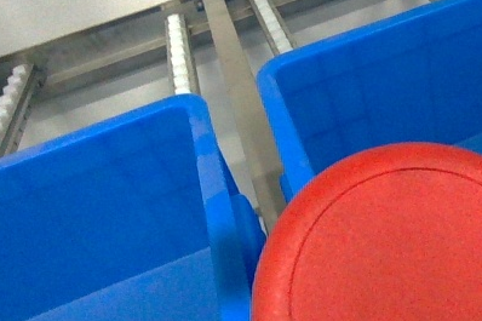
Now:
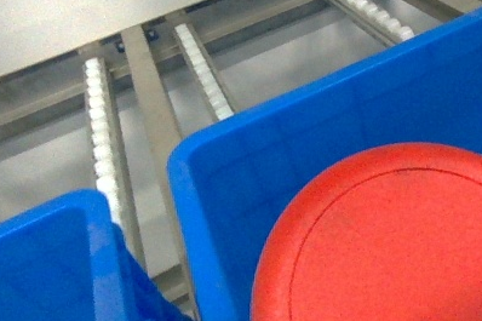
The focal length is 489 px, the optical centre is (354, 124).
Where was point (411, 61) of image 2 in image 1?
[480, 6]
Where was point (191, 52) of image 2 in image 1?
[264, 12]
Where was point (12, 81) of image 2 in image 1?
[104, 31]
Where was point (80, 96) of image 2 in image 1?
[162, 48]
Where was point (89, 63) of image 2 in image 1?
[170, 18]
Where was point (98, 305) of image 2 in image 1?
[201, 177]
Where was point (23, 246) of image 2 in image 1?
[134, 138]
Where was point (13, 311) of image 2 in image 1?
[120, 196]
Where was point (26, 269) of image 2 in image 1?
[134, 159]
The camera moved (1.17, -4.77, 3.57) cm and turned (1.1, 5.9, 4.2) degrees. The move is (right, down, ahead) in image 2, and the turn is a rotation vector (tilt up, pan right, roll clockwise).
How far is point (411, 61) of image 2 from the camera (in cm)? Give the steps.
Same point in image 1: (480, 6)
Lens distortion: small
Corrected for the turn = (480, 6) rotated by (-1.1, -5.9, -4.2) degrees = (419, 11)
Parallax in y = 11 - 61 = -50 px
Pixels from centre = 11 - 124 = -113 px
Depth = (focal length × move down - pixels from centre × move ahead) / parallax = (489 × (-4.77) - (-113) × 3.57) / (-50) = (-2332.53 - (-403.41)) / (-50) = -1929.12 / (-50) = 38.6 cm
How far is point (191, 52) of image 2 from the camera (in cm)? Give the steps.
Same point in image 1: (264, 12)
Lens distortion: small
Corrected for the turn = (264, 12) rotated by (-1.1, -5.9, -4.2) degrees = (203, 28)
Parallax in y = 28 - 52 = -24 px
Pixels from centre = 28 - 124 = -96 px
Depth = (focal length × move down - pixels from centre × move ahead) / parallax = (489 × (-4.77) - (-96) × 3.57) / (-24) = (-2332.53 - (-342.72)) / (-24) = -1989.81 / (-24) = 82.9 cm
